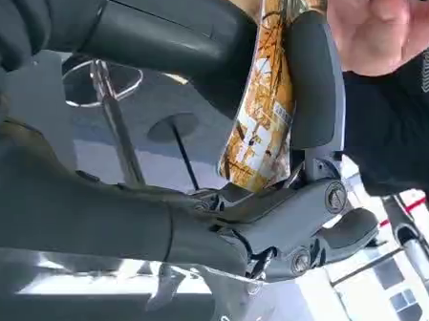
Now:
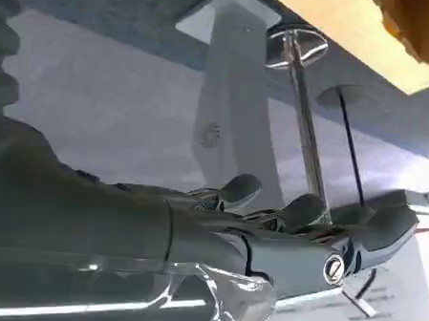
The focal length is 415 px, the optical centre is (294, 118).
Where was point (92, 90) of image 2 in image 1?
out of view
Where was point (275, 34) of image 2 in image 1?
[77, 66]
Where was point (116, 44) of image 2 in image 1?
out of view
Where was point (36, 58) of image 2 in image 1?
out of view
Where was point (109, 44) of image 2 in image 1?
out of view
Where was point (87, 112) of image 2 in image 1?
out of view
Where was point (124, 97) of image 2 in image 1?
out of view
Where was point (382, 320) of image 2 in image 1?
out of view
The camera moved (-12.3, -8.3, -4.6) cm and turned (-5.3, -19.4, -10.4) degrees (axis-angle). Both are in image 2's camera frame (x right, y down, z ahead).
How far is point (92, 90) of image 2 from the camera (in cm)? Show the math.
Match in image 1: out of view, so can't triangulate
Depth ≈ 198.7 cm
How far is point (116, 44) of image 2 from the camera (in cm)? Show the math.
Match in image 1: out of view, so can't triangulate
Depth ≈ 168.1 cm
